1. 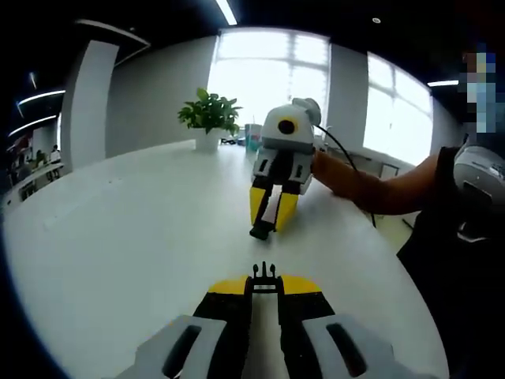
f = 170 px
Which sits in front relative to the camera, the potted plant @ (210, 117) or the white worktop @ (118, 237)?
the white worktop

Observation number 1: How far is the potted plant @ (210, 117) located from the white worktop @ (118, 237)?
about 79.6 cm

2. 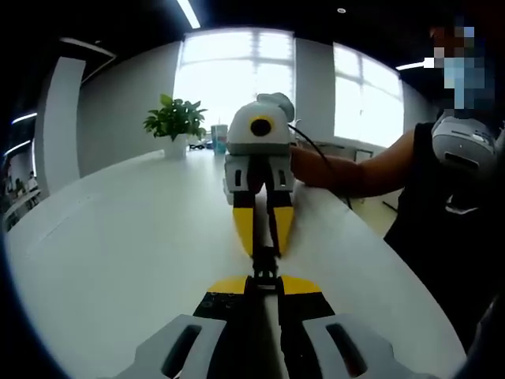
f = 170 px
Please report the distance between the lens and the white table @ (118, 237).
about 15.7 cm

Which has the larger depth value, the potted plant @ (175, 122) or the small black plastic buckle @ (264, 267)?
the potted plant

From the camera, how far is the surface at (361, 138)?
about 220.3 cm

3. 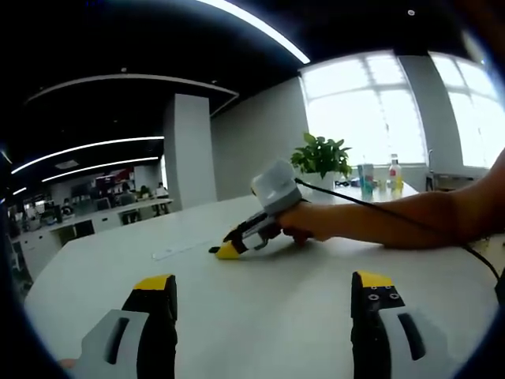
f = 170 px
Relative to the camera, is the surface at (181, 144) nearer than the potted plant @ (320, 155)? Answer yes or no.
no

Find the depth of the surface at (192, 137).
about 250.4 cm

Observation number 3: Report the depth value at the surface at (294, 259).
about 26.0 cm

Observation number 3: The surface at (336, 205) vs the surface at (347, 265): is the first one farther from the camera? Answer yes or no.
yes

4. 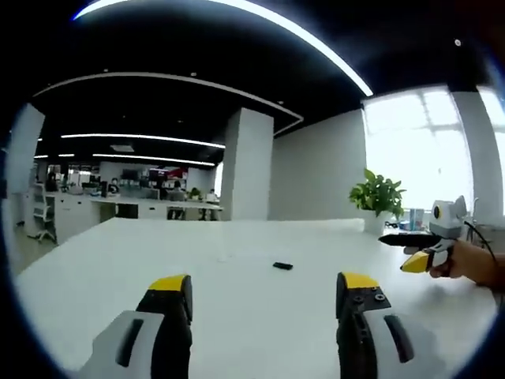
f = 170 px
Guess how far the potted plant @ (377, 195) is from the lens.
about 75.5 cm

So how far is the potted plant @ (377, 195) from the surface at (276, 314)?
about 86.7 cm

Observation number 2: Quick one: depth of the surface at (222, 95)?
about 196.6 cm

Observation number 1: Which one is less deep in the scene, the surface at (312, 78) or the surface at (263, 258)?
the surface at (263, 258)

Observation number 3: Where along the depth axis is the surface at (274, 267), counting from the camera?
about 24.5 cm

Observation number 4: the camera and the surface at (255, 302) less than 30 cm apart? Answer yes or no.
yes

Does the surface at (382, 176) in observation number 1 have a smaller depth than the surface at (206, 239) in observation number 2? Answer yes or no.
no

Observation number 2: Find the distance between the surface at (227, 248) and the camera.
about 16.7 cm

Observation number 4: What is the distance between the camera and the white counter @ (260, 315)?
about 16.8 cm

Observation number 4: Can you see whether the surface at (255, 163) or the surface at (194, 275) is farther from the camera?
the surface at (255, 163)

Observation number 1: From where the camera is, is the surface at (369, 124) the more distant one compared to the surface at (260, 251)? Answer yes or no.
yes

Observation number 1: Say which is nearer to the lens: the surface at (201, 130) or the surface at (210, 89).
the surface at (201, 130)

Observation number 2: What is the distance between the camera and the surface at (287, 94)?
about 202.2 cm

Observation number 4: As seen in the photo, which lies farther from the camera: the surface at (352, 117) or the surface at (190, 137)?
the surface at (190, 137)

